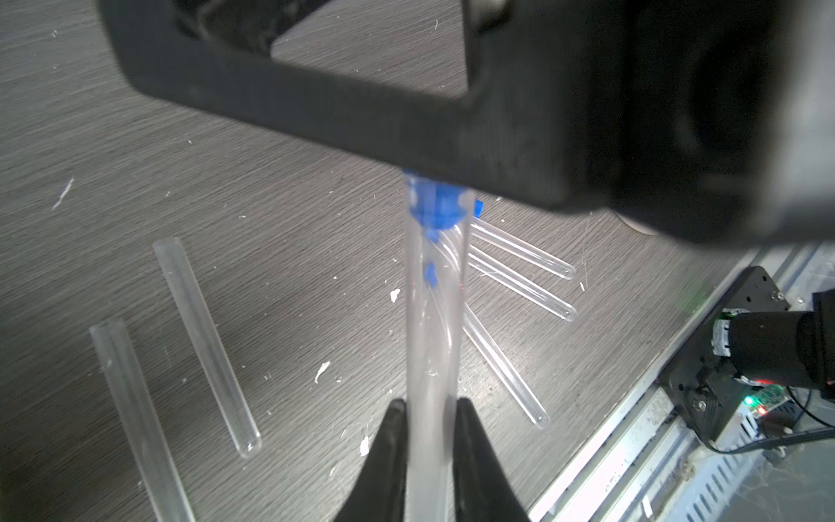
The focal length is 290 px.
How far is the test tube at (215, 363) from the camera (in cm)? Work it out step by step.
Physical size ≈ 15.5 cm
Edges: (164, 239), (253, 455)
Size in pixels = sqrt((253 - 164)^2 + (455 - 239)^2) = 234 px
Depth = focal length * physical size / size in pixels = 290 * 15.5 / 234 = 19.2 cm
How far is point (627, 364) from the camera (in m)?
0.28
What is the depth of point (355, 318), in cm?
22.9
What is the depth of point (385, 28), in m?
0.29
